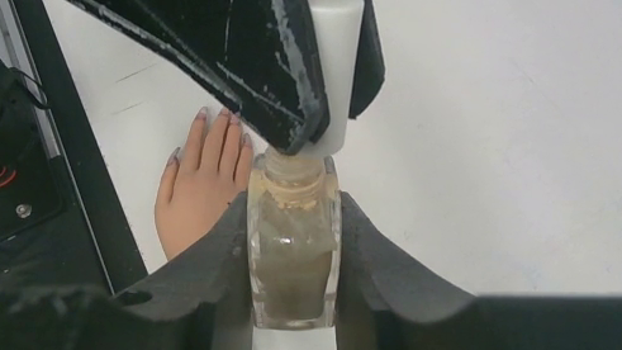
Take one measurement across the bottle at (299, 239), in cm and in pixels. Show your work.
Real size ≈ 2.0 cm
Edge pixels: (248, 239), (340, 239)
Apparent size = 340 − 248 = 92 px
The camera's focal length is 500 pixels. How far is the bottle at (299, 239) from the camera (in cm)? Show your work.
Depth = focal length × real size ÷ apparent size = 500 × 2.0 ÷ 92 = 10.9 cm
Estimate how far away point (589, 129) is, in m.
0.505
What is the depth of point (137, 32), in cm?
9.1
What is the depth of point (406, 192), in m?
0.481
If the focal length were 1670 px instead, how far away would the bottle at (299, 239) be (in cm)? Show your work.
Depth = focal length × real size ÷ apparent size = 1670 × 2.0 ÷ 92 = 36.3 cm
